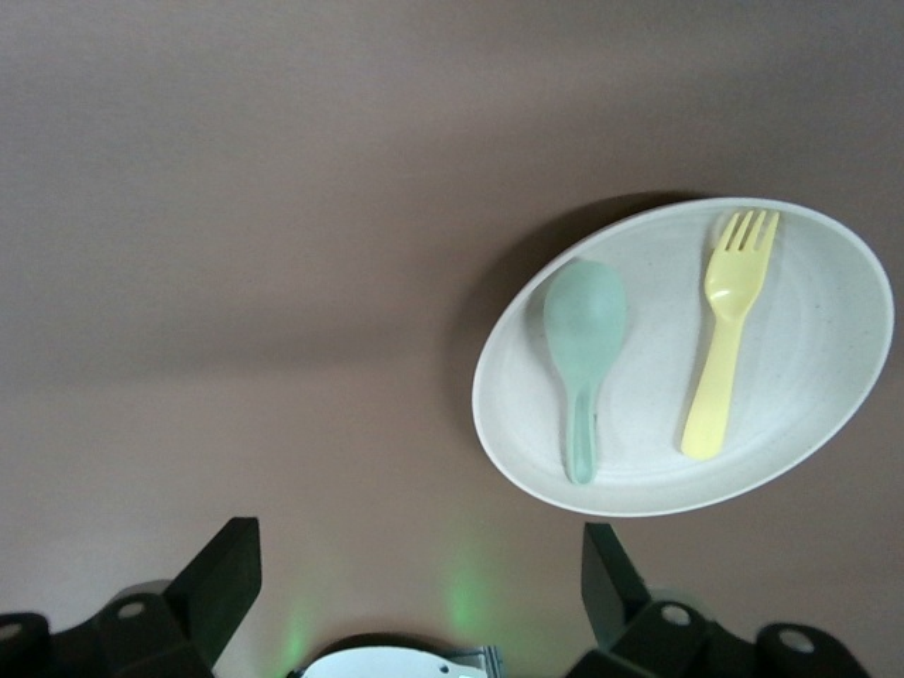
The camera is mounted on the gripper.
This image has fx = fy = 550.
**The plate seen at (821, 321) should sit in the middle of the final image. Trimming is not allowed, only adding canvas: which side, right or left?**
right

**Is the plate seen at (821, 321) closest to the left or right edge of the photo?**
right

